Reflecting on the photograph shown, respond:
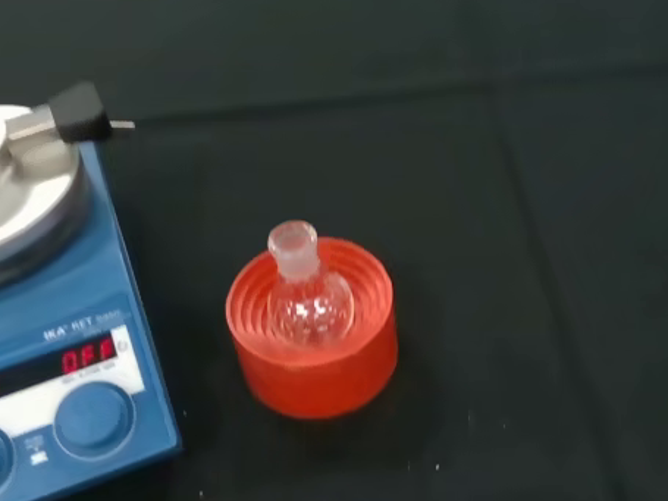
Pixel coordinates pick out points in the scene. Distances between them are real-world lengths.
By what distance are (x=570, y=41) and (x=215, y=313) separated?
382 mm

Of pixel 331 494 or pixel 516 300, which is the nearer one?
pixel 331 494

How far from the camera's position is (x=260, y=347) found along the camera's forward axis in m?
0.491

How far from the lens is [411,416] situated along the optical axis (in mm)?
502

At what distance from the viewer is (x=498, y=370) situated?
0.517 m

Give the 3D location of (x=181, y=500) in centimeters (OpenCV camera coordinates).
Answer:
(-8.0, 13.1, 48.1)

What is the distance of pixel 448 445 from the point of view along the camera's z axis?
0.487 meters

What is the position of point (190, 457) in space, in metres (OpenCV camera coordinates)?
(-0.078, 0.113, 0.499)

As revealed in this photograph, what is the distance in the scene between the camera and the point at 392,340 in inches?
20.13

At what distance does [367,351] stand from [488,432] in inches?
3.11

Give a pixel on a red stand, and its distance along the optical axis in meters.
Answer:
(313, 384), 0.485 meters

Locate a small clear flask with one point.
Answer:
[301, 298]

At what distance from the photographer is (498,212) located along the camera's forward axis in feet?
1.989

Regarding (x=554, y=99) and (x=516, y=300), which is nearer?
(x=516, y=300)

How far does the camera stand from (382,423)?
500mm

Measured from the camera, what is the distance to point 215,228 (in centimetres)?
62.2

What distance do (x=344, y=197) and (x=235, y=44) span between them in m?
0.225

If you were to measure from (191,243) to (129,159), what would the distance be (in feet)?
0.362

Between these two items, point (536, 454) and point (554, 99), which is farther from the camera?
point (554, 99)
